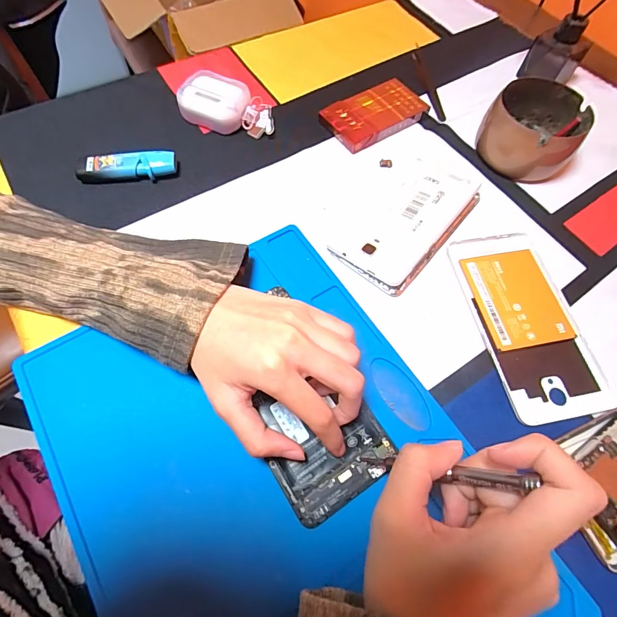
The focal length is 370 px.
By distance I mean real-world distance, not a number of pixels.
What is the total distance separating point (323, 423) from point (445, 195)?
0.753 ft

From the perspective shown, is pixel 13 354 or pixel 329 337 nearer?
pixel 329 337

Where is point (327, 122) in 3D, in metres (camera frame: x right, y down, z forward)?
(0.019, -0.183, 0.366)

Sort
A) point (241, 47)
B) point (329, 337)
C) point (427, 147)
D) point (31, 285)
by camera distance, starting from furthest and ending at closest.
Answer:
1. point (241, 47)
2. point (427, 147)
3. point (31, 285)
4. point (329, 337)

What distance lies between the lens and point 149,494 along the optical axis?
223mm

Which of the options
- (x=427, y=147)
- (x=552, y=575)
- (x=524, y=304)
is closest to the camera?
(x=552, y=575)

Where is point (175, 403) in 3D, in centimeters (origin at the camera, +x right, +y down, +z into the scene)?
(-8.8, 6.3, 24.8)

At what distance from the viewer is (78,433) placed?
0.786 feet

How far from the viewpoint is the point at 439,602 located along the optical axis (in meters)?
0.153

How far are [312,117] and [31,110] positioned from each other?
0.914 ft

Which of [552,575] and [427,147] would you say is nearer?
[552,575]

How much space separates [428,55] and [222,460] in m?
0.498

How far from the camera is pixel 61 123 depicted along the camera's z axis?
0.371 meters

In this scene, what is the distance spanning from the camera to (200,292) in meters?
0.229

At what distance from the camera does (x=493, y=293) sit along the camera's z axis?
294 millimetres

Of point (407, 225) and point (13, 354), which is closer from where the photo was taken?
point (407, 225)

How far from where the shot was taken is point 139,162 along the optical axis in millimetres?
325

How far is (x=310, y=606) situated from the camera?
18.0cm

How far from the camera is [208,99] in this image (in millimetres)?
353

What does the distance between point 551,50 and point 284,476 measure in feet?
1.632

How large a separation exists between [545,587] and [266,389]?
0.461 ft

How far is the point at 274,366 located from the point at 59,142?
343 millimetres

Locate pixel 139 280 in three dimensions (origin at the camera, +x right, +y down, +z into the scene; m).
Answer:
(-0.105, -0.018, 0.232)
